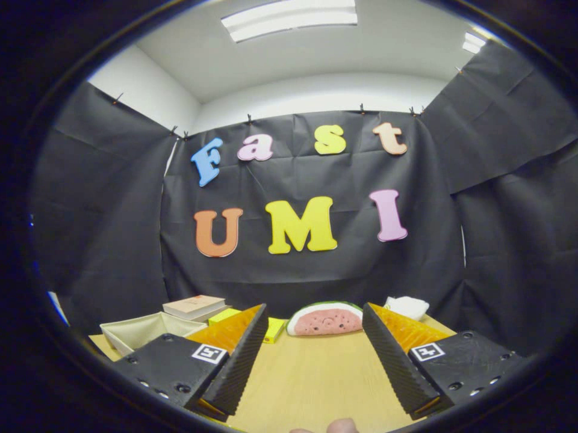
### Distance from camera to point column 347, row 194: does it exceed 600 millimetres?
yes

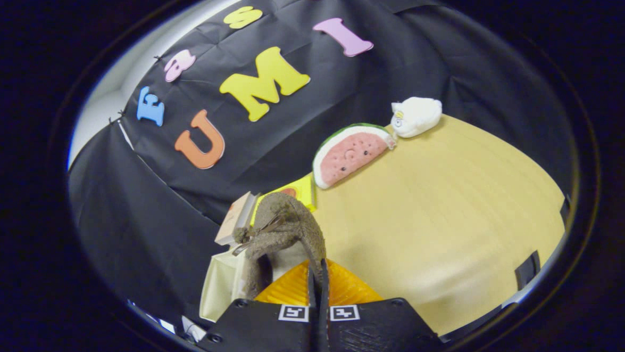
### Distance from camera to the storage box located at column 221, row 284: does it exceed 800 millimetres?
no

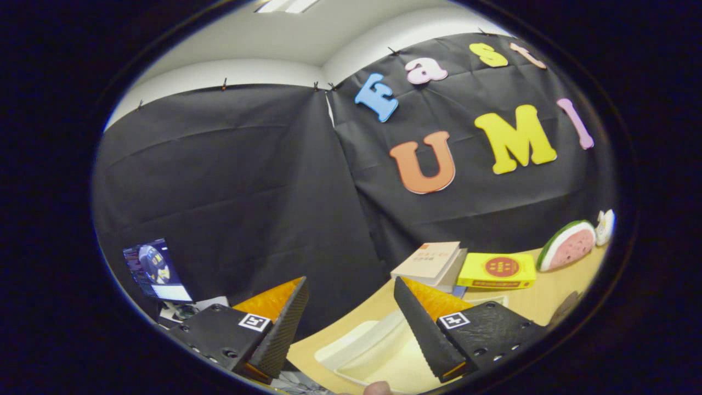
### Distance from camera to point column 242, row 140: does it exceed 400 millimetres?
yes

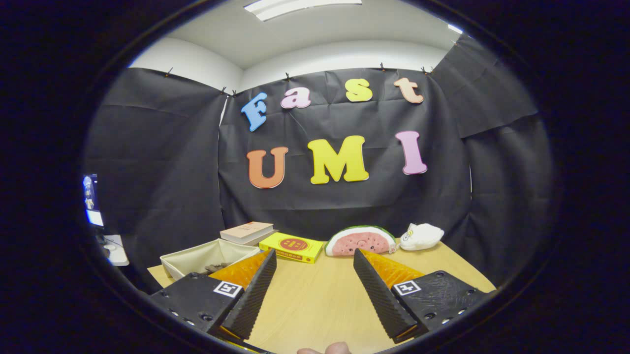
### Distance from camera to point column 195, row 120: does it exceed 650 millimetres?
yes

